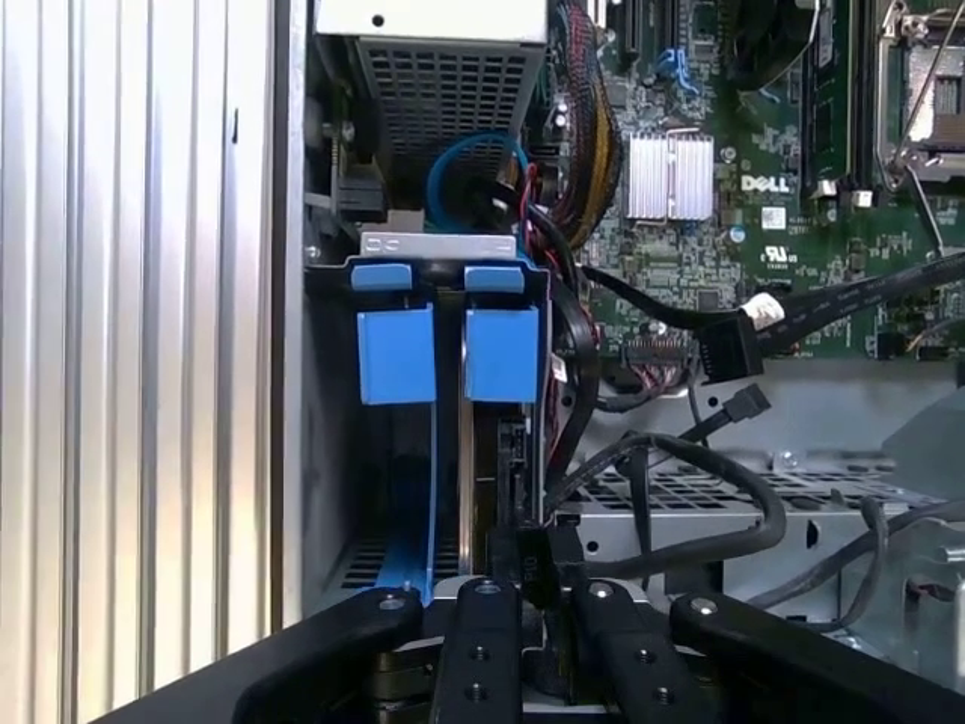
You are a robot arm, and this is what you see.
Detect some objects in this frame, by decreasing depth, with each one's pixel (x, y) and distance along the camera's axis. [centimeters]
1. green computer motherboard: [763, 233]; 31.2 cm
2. black cable: [673, 317]; 30.8 cm
3. black cable: [620, 403]; 30.4 cm
4. silver heat sink: [670, 175]; 30.1 cm
5. blue cable: [667, 62]; 29.3 cm
6. black cable: [700, 432]; 29.2 cm
7. black cable connector: [750, 401]; 28.3 cm
8. black cable: [637, 469]; 23.3 cm
9. blue cable: [433, 187]; 23.2 cm
10. black cable: [560, 246]; 23.0 cm
11. black cable: [805, 578]; 22.2 cm
12. black cable: [587, 367]; 20.5 cm
13. black cable: [873, 515]; 19.0 cm
14. silver heat sink: [436, 74]; 17.6 cm

